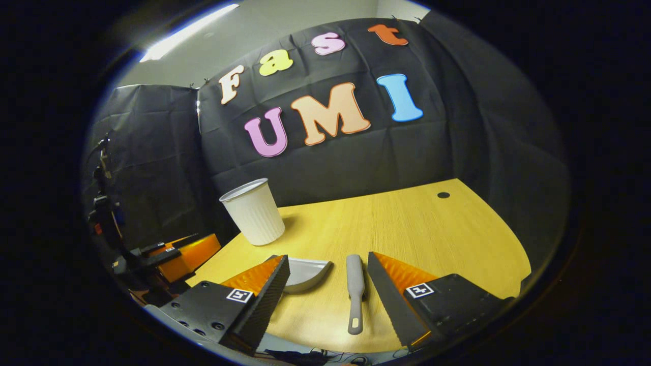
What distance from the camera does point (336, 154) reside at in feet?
2.26

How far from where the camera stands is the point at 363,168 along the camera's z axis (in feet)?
2.24

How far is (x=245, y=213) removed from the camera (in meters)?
0.43

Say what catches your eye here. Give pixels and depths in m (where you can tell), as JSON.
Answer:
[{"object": "grey small broom", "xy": [355, 284]}, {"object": "desktop", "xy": [407, 229]}, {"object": "dustpan", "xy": [305, 273]}, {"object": "bin", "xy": [254, 211], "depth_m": 0.444}]

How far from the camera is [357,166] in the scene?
0.69 m

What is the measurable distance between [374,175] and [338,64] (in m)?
0.59

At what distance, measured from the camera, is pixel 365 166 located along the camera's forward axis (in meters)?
0.68

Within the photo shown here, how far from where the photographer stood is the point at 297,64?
1.789 ft

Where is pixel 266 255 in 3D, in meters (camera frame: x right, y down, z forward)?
(-0.178, 0.232, 0.422)

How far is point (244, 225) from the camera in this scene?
0.45 m

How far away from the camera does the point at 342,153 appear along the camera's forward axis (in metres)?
0.68

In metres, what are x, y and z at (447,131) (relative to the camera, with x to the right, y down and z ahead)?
(0.526, -0.274, 0.518)
